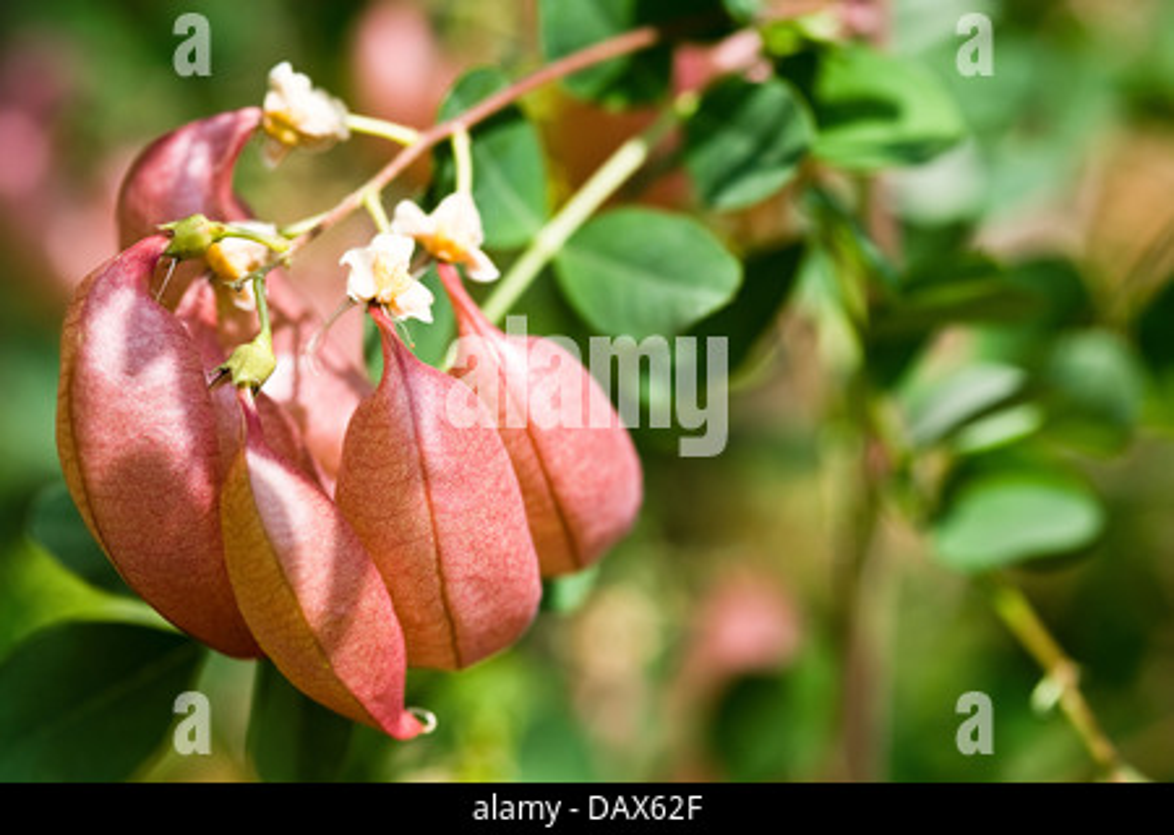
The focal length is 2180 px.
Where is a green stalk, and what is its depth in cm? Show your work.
Position in the image: (577, 215)
Endpoints: (486, 317), (671, 110)
Size in pixels = sqrt((671 - 486)**2 + (317 - 110)**2) = 278 px
True size ~ 4.1 cm
Depth = focal length * true size / size in pixels = 2180 * 4.1 / 278 = 32.2 cm
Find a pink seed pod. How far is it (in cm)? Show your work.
Position in the image: (147, 450)
Endpoints: (100, 267), (215, 648)
Size in pixels = sqrt((215 - 100)**2 + (648 - 267)**2) = 398 px
True size ~ 4.6 cm
Depth = focal length * true size / size in pixels = 2180 * 4.6 / 398 = 25.2 cm
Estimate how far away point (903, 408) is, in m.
0.388
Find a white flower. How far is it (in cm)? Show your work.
Position in the image: (450, 233)
Endpoints: (403, 202), (496, 270)
Size in pixels = sqrt((496 - 403)**2 + (270 - 202)**2) = 115 px
True size ~ 1.4 cm
Depth = focal length * true size / size in pixels = 2180 * 1.4 / 115 = 26.5 cm
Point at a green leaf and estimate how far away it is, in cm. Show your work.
Position in the image: (645, 272)
Endpoints: (556, 270), (739, 275)
Size in pixels = sqrt((739 - 556)**2 + (275 - 270)**2) = 183 px
True size ~ 2.6 cm
Depth = focal length * true size / size in pixels = 2180 * 2.6 / 183 = 31.0 cm
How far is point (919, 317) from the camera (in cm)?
33.6
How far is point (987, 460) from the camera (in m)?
0.371
